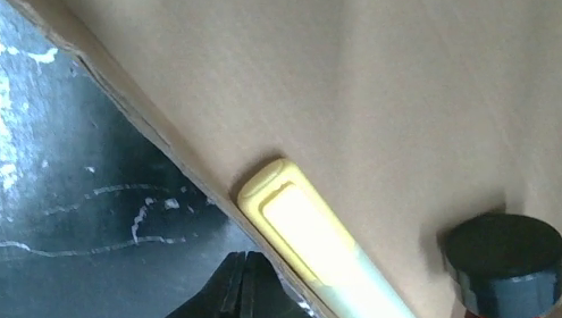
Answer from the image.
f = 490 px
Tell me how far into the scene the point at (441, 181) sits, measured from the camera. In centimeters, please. 18.7 centimeters
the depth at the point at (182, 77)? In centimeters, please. 15.2 centimeters
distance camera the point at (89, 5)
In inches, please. 5.5 inches
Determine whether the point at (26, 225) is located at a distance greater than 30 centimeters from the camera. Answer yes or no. no
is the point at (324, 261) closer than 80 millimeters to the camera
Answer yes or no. no
